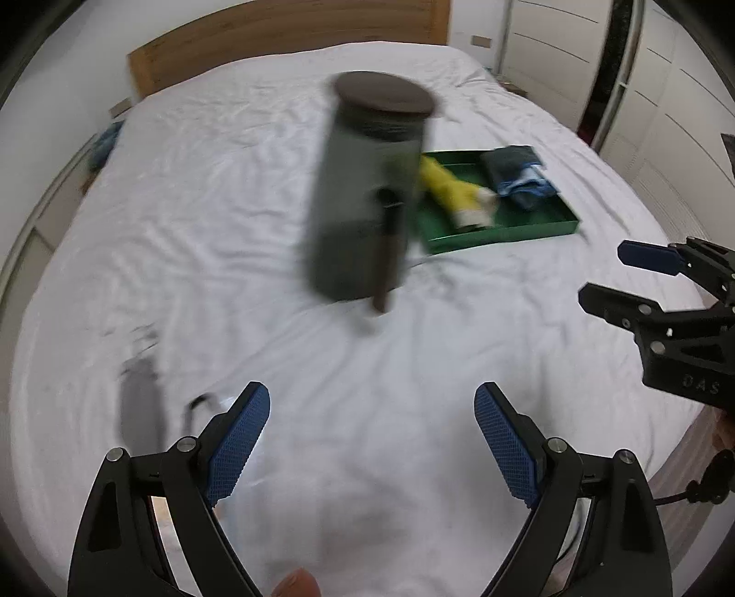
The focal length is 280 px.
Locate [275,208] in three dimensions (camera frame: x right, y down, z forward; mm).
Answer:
(-144, -154, 401)

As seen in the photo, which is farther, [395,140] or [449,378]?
[449,378]

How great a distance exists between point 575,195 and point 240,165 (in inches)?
27.15

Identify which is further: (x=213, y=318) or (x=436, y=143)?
(x=436, y=143)

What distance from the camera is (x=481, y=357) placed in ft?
0.935

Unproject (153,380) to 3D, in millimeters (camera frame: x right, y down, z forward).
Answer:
(-270, 92, 267)

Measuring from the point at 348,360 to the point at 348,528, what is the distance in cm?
17.3

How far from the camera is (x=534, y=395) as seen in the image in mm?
260

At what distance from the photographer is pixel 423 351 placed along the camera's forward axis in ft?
0.951

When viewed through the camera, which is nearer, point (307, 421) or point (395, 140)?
point (395, 140)

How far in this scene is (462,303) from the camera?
1.040 ft

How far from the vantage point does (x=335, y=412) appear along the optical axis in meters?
0.259

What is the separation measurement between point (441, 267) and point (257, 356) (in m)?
0.244

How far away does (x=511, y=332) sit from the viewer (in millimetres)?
297

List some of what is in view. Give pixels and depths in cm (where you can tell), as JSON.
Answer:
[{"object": "brown lid", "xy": [384, 92], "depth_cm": 16.9}, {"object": "green tray", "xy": [519, 228], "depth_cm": 35.2}, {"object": "wooden headboard", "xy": [285, 41]}]

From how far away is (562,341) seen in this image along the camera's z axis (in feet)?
0.945

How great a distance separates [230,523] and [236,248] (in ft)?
1.150

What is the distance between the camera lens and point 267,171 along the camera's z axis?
1.479 ft
